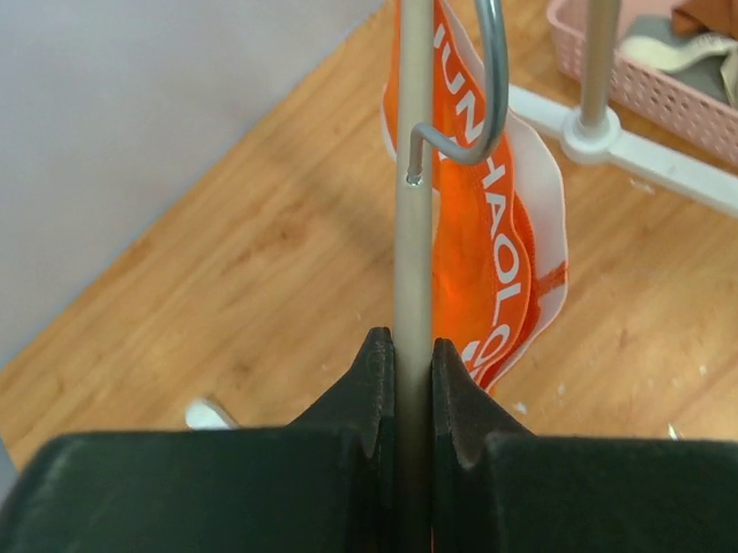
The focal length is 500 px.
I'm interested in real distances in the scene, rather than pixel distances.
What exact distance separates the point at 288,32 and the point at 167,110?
166mm

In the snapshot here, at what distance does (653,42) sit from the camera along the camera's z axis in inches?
18.07

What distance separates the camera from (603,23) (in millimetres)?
340

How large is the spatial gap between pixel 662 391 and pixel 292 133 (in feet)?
1.659

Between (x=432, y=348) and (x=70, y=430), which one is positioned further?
(x=70, y=430)

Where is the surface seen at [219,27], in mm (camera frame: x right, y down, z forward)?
(-156, -264, 545)

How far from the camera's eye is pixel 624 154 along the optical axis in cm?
47.3

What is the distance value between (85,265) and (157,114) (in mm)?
219

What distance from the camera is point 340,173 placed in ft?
1.962

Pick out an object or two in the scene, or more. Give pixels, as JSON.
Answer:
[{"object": "hanger", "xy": [414, 209]}]

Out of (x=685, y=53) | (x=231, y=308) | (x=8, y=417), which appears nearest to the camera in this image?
(x=685, y=53)

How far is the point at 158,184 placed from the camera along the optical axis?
63.8 cm

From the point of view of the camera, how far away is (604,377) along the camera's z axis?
0.440 metres

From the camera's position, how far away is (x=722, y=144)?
1.404 feet

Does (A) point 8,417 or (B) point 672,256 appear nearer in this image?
(B) point 672,256

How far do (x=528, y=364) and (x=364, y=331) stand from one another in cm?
17.3

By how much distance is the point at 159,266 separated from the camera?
0.648 meters

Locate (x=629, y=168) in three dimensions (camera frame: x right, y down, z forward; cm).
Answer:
(26.4, -11.0, 47.9)
